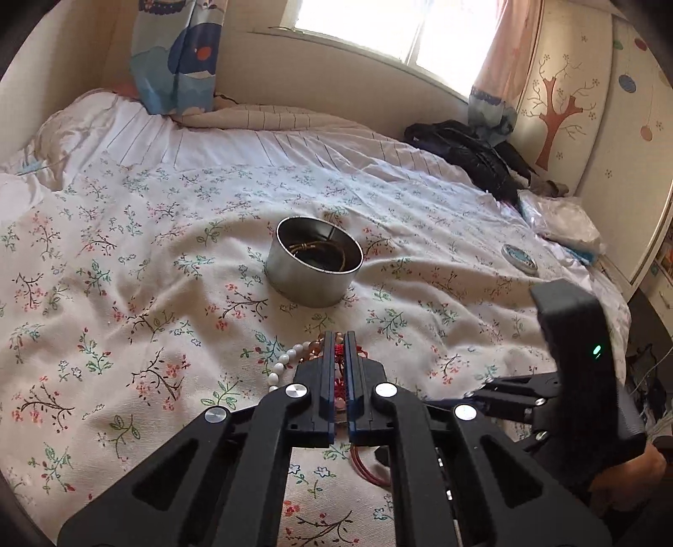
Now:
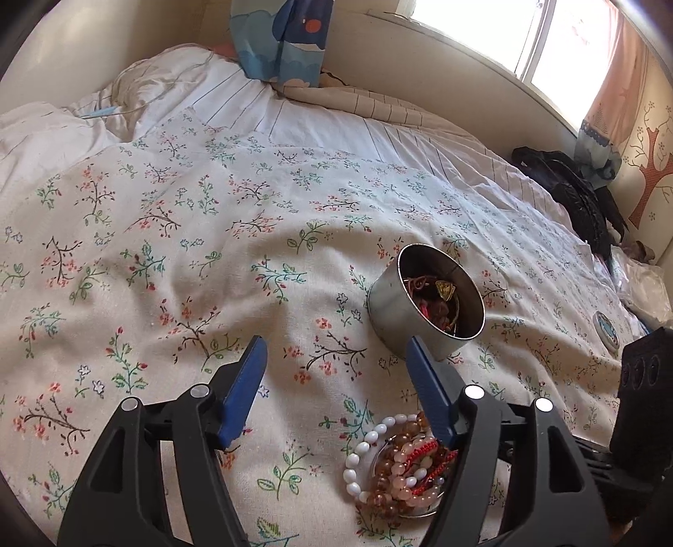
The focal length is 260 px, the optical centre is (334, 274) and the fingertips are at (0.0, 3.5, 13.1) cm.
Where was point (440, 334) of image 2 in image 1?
[324, 275]
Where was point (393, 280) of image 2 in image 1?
[277, 246]
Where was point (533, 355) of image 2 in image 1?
[430, 285]
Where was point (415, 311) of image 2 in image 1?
[298, 263]
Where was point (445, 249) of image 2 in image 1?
[326, 219]
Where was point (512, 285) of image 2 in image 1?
[396, 235]
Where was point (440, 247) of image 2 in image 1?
[321, 218]
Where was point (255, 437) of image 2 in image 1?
[193, 370]
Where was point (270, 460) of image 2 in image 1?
[208, 386]
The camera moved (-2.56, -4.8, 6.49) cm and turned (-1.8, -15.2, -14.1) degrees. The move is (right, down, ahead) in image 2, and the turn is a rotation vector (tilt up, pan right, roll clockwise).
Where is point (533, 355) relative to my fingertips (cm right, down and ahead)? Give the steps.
In image 1: (430, 285)
Lens distortion: too large to triangulate
Depth ≈ 22.1 cm
Right of the camera ≈ 22.7 cm
Down from the camera ≈ 9.3 cm
Offset = (right, down, depth) - fingertips = (22.7, 9.3, 22.1) - (0.0, 3.5, 13.1) = (22.7, 5.8, 9.0) cm
Between the fingers? no
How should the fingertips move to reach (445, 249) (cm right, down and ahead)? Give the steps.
In image 1: (326, 219)
Lens distortion: too large to triangulate
Depth ≈ 28.8 cm
Right of the camera ≈ 13.2 cm
Down from the camera ≈ -3.0 cm
Offset = (right, down, depth) - fingertips = (13.2, -3.0, 28.8) - (0.0, 3.5, 13.1) = (13.2, -6.5, 15.7) cm
Between the fingers? no
